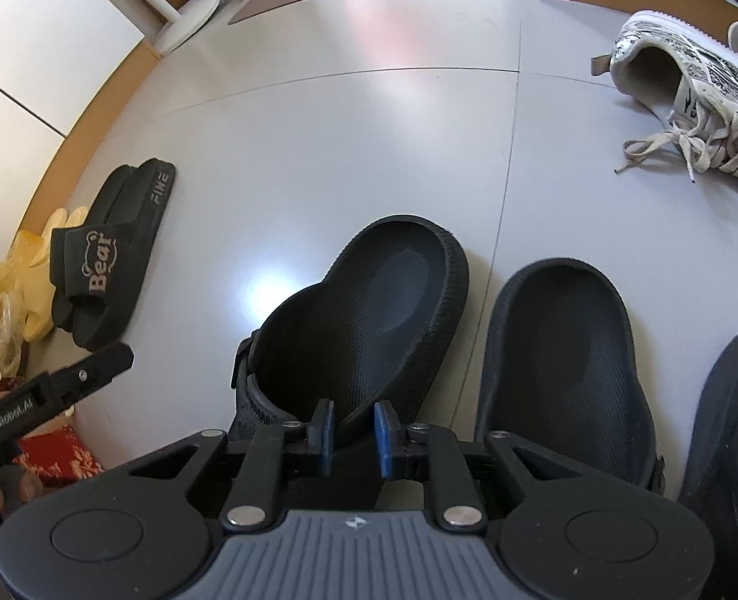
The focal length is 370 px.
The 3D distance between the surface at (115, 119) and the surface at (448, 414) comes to 99.5 cm.
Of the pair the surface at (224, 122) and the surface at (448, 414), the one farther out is the surface at (224, 122).
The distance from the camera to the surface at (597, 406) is 17.6 cm.
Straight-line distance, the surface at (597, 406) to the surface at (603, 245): 12.9 cm.
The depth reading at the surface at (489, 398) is 18.5 cm.
